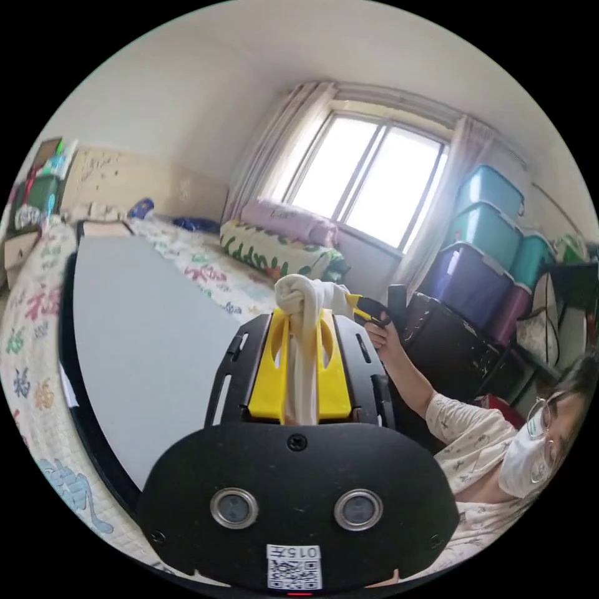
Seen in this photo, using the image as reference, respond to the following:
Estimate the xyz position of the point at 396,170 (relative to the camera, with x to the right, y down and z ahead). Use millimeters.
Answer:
(1149, -1675, 1577)

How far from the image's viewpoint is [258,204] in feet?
5.27

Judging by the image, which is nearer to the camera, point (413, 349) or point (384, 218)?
point (413, 349)

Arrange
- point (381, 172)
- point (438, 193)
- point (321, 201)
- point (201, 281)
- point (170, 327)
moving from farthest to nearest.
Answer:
point (321, 201) > point (381, 172) > point (438, 193) > point (201, 281) > point (170, 327)

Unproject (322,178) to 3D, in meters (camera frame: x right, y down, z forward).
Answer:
(0.270, -1.792, 2.060)

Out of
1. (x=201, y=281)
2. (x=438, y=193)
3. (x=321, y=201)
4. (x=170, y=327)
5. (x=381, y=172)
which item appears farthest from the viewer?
(x=321, y=201)

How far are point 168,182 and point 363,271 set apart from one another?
8.815ft

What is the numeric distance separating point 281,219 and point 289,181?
123.8 centimetres

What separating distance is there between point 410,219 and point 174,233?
2.56m

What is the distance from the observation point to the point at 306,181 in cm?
217.7

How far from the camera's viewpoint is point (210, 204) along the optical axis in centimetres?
223.5

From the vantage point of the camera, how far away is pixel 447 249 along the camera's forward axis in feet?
3.38

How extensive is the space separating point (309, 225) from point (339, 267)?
45.8cm

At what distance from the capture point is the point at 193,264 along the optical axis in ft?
3.12

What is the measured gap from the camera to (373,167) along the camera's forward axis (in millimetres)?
1697

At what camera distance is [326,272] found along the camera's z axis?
4.440ft

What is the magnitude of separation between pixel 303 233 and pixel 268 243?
296mm

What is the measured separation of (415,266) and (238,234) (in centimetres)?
163.3

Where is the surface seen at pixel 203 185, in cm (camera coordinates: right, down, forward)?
(-145.8, -177.6, 197.0)

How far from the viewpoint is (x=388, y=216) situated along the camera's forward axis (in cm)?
178.4

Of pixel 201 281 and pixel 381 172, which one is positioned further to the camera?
pixel 381 172

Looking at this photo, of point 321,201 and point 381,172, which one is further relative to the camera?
point 321,201

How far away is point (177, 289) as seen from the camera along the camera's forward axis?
2.053 feet
